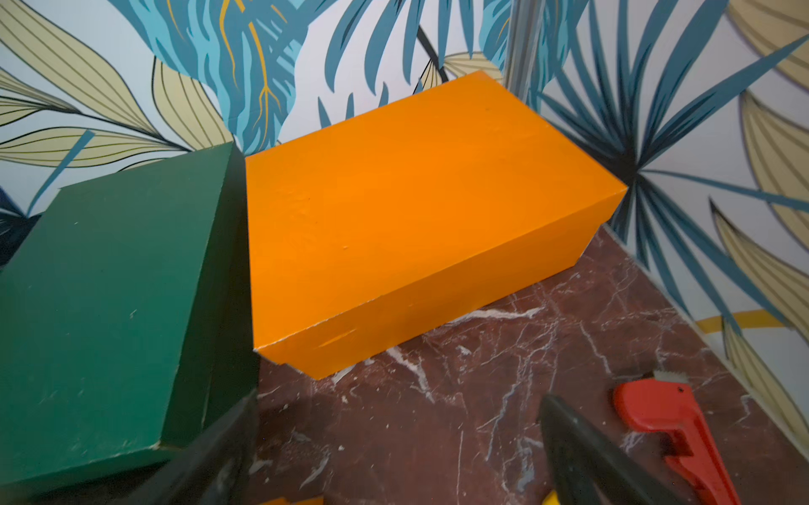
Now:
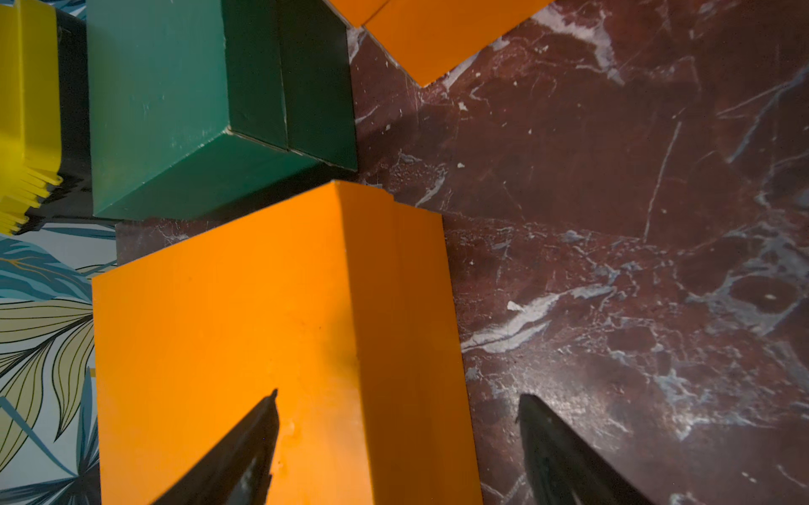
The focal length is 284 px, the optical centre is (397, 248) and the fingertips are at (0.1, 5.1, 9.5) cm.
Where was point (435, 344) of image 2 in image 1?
out of view
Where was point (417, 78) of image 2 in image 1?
[312, 374]
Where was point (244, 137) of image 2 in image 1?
[166, 448]
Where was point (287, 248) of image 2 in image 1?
out of view
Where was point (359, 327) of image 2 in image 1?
out of view
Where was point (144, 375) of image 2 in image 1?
out of view
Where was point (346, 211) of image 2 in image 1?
out of view
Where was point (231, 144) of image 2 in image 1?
[148, 454]
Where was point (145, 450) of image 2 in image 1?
out of view
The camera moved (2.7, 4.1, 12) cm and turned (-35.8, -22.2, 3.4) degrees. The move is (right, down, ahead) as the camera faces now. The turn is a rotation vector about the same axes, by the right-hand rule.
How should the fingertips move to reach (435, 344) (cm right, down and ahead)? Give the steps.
In image 1: out of view, so can't triangulate
Depth ≈ 18.0 cm
Right of the camera ≈ 2.4 cm
Down from the camera ≈ 5.7 cm
From the fingertips = (right, down, depth) − fingertips = (2.4, 5.7, 18.0) − (0.1, 5.1, 9.5) = (2.3, 0.6, 8.5) cm
Would the fingertips close on that exact spot? no
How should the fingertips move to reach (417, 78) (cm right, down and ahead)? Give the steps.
In image 1: (312, 374)
Lens distortion: small, but non-square pixels can throw off triangulation
Depth ≈ 21.3 cm
Right of the camera ≈ 1.5 cm
Down from the camera ≈ -11.9 cm
From the fingertips = (right, down, depth) − fingertips = (1.5, -11.9, 21.3) − (0.1, 5.1, 9.5) = (1.4, -17.0, 11.8) cm
Would the fingertips close on that exact spot? no
